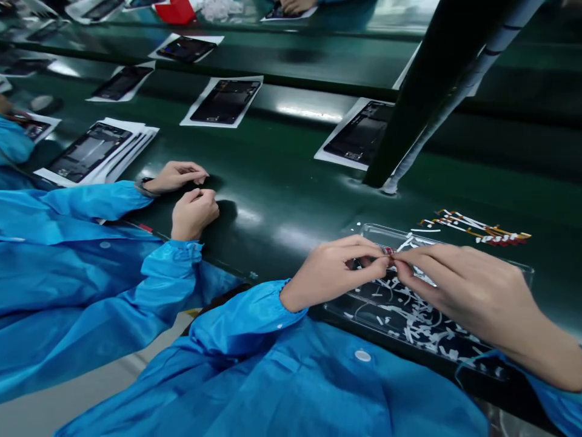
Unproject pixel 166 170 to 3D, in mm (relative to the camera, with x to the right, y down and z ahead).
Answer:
(-284, -144, 444)

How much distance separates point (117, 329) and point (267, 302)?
0.275 metres

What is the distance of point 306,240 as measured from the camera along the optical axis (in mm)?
387

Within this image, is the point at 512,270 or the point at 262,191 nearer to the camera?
the point at 512,270

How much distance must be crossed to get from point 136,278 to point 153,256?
14.3 centimetres

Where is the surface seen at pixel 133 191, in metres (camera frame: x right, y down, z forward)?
(-0.379, -0.086, 0.469)

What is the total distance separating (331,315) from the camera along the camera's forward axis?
1.074 feet

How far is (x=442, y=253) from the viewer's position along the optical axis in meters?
0.173

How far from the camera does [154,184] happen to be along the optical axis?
0.456 m

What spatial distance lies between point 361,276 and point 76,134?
96.1 cm

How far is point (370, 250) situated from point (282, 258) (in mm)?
204

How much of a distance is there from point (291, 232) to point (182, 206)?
23.1 cm

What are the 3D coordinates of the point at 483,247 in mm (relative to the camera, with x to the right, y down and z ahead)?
(345, 69, 322)

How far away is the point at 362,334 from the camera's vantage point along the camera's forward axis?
1.015 ft

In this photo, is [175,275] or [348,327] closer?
[348,327]

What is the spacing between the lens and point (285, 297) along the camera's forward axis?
0.752ft

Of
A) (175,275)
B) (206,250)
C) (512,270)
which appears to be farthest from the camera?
(206,250)

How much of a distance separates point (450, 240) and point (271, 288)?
34.5cm

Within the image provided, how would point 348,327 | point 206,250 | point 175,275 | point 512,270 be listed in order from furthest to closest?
1. point 206,250
2. point 175,275
3. point 348,327
4. point 512,270

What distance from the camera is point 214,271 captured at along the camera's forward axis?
1.927 ft

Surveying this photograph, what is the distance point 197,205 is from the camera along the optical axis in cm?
39.0

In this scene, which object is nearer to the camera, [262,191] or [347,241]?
[347,241]

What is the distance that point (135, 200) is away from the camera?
1.556ft
